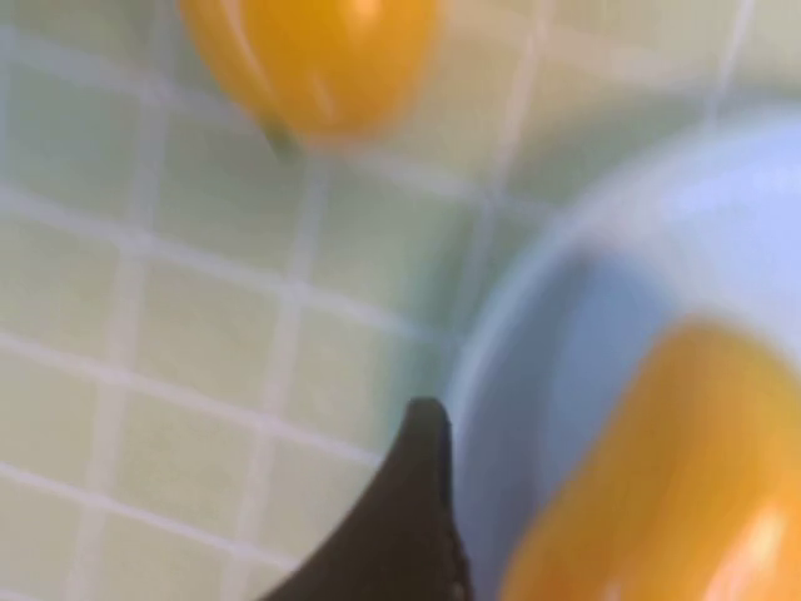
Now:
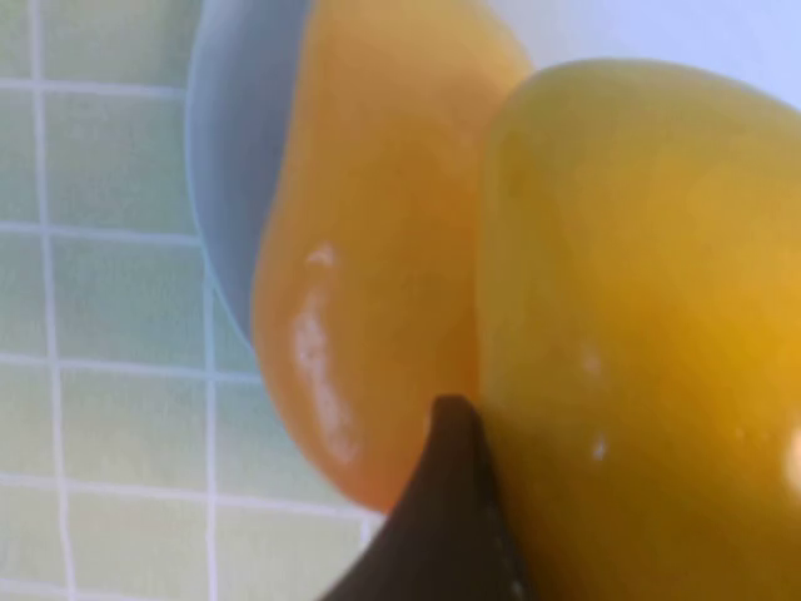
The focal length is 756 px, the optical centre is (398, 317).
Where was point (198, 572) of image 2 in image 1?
out of view
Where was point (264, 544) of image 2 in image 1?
out of view
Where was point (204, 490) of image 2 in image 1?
out of view
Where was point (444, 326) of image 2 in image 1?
out of view
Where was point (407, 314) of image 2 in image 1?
out of view
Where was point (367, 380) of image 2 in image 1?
out of view
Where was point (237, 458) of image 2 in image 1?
out of view
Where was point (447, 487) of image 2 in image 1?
on the gripper
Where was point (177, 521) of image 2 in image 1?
out of view
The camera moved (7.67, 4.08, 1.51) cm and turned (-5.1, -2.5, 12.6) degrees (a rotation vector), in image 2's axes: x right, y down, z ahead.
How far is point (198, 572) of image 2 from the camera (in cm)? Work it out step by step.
Same point in image 1: out of view, so can't triangulate
Depth ≈ 25.2 cm
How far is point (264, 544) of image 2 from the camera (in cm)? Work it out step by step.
Same point in image 1: out of view, so can't triangulate
Depth ≈ 24.7 cm
